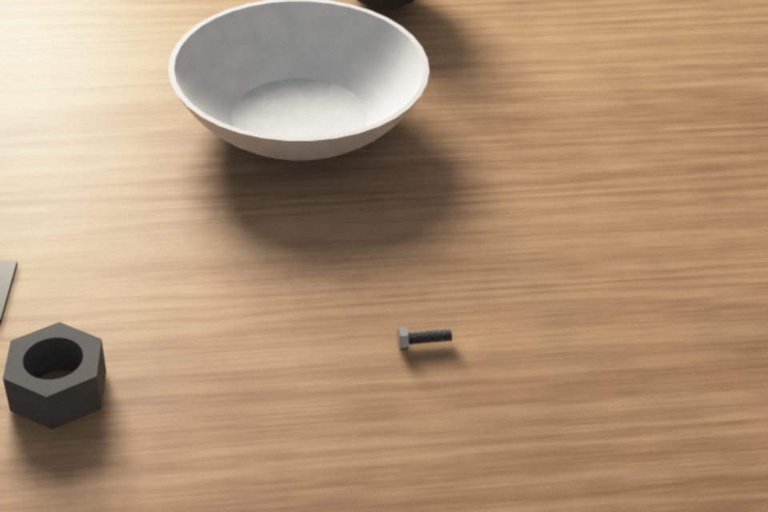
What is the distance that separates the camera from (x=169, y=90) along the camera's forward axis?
748 millimetres

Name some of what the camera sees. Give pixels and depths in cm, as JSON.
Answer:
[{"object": "bowl", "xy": [298, 77], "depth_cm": 75.4}]

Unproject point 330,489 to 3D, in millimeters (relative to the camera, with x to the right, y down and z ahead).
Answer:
(-22, 95, 535)

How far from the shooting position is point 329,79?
753mm

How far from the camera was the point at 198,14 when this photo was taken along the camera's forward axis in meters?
0.81

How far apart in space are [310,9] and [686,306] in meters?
0.28

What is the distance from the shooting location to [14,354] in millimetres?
558

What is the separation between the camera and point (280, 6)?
2.472ft

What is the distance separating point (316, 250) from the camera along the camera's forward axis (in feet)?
2.12

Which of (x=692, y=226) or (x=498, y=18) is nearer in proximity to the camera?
(x=692, y=226)

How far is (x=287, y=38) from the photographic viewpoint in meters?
0.76

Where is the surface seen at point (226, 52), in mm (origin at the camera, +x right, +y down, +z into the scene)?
(-89, -115, 741)

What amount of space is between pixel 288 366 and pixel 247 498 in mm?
75

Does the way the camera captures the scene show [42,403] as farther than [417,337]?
No

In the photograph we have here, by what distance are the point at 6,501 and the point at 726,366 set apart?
0.32 meters

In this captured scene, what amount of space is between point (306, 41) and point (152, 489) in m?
0.32

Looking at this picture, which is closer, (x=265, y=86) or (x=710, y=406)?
(x=710, y=406)

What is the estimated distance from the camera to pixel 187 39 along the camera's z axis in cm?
72.0
